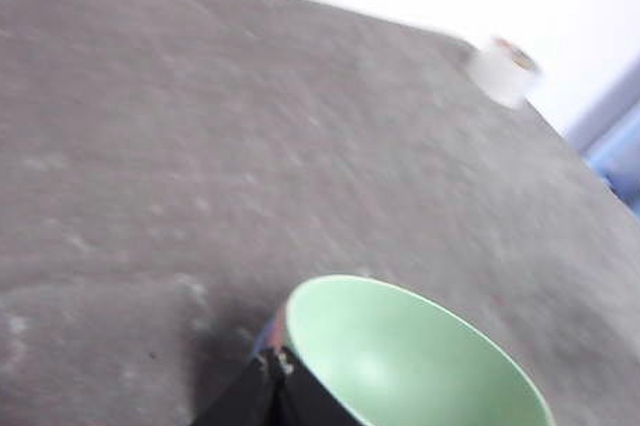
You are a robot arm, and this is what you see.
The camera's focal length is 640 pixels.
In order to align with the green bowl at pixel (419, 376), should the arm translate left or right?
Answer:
right
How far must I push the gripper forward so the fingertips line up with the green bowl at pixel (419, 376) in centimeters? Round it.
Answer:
24
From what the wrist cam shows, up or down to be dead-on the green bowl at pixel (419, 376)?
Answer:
down
